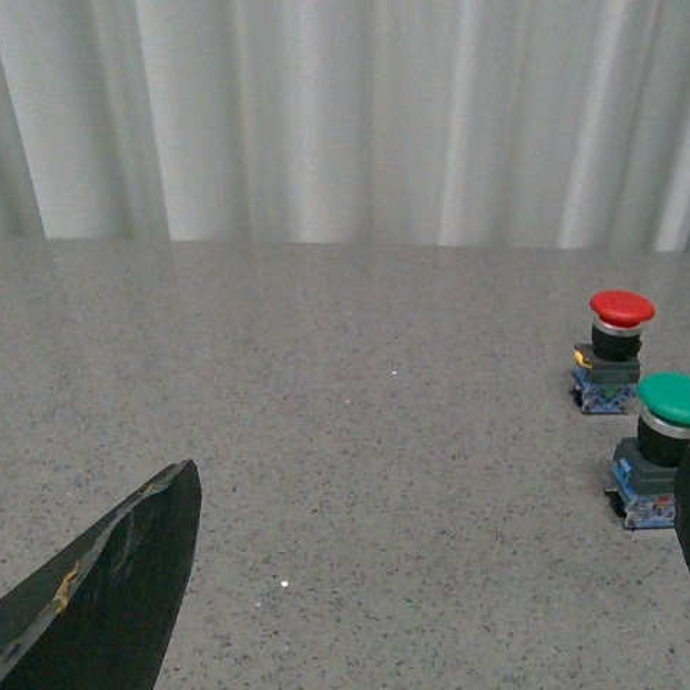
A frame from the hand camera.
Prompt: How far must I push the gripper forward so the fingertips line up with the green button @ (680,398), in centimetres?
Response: 14 centimetres.

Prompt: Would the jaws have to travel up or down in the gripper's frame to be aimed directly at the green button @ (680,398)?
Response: Down.

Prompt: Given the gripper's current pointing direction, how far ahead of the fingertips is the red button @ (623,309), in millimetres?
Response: 235 millimetres.

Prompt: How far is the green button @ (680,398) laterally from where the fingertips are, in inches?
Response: 5 inches right.

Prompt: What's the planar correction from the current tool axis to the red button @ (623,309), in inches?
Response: 6 inches right; 3 inches down.

